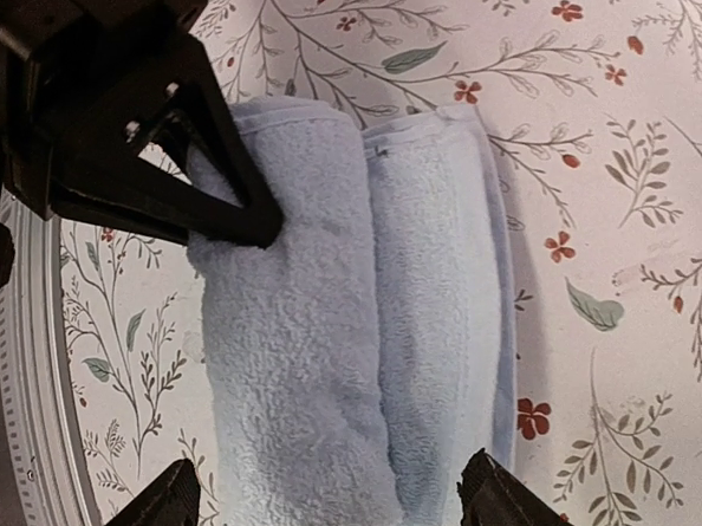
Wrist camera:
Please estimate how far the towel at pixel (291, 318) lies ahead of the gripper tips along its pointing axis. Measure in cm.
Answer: Approximately 4.7 cm.
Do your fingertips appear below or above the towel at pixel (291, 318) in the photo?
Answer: Below.
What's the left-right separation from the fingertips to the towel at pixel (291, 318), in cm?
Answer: Left 1.2 cm.
